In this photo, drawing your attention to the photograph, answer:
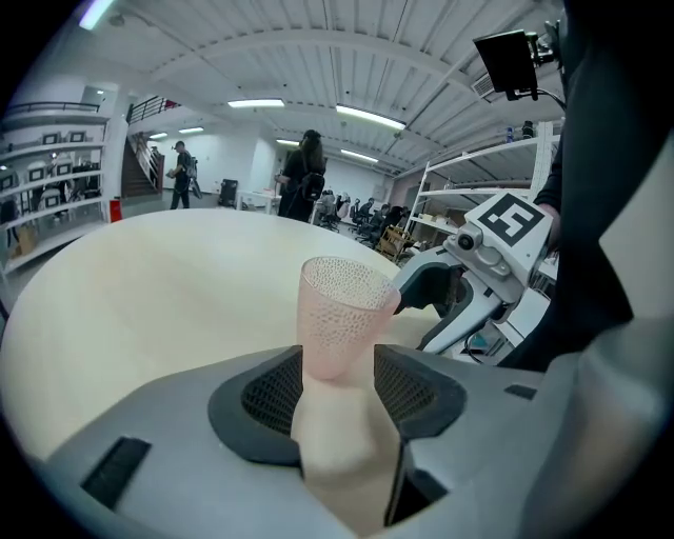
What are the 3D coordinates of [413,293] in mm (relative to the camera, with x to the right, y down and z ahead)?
(91, 32, 180)

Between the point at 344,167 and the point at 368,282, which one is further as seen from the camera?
the point at 344,167

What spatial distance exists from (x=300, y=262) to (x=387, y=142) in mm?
5100

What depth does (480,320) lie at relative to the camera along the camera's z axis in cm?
11.1

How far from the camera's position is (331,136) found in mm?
4246

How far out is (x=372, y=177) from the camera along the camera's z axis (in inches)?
200.73

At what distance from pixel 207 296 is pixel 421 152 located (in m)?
5.203

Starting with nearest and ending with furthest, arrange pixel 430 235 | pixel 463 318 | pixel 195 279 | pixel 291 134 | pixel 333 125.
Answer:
pixel 463 318 < pixel 195 279 < pixel 430 235 < pixel 333 125 < pixel 291 134

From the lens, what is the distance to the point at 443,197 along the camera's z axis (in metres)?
1.889

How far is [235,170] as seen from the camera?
13.604 ft

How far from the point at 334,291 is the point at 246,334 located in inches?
4.72

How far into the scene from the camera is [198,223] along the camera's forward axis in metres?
0.442

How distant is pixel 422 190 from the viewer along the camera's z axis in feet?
7.686

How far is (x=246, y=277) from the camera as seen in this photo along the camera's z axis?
0.870 feet

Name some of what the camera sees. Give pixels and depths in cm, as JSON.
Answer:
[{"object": "cup", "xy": [342, 313], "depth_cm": 9.8}]

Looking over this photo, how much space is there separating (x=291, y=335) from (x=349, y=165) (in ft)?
19.703

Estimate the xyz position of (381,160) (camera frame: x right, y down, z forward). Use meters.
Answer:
(1.471, -3.580, 4.695)

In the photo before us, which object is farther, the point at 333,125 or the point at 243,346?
the point at 333,125
